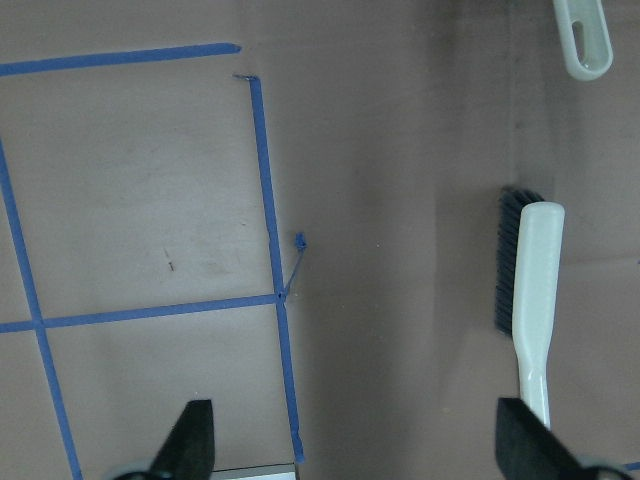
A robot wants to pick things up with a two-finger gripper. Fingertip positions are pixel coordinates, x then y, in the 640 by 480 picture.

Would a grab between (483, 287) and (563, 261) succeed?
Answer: Yes

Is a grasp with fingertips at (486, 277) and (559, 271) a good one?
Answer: Yes

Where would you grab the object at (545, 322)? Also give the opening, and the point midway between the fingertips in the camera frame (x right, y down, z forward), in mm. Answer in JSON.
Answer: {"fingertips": [[482, 321], [558, 311]], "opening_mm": 77, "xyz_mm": [197, 74, 461]}

